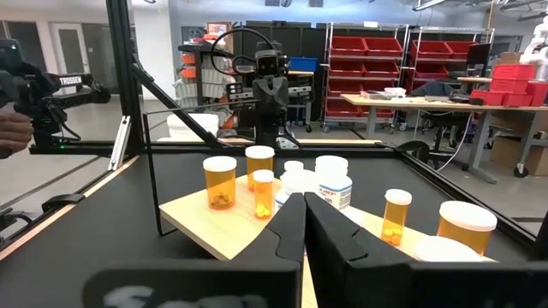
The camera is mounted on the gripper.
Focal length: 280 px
Estimate how far from the lens the point at column 503, row 195 is.
Options: 26.1 feet | 14.6 feet | 8.2 feet

8.2 feet

Estimate how far from the lens the point at column 47, row 172 is.
Options: 9.5 feet | 20.6 feet | 96.8 feet | 44.6 feet

9.5 feet

Estimate how far from the lens the point at column 153, row 50 is.
Options: 32.9 feet | 15.1 feet | 6.9 feet

15.1 feet

